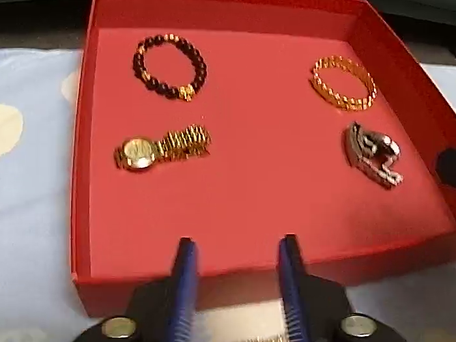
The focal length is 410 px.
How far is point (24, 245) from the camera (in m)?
0.181
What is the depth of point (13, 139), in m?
0.222
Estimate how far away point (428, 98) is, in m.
0.274
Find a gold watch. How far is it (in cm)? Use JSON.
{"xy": [137, 152], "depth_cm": 22.6}
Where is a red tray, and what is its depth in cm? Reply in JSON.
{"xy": [275, 176], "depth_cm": 24.7}
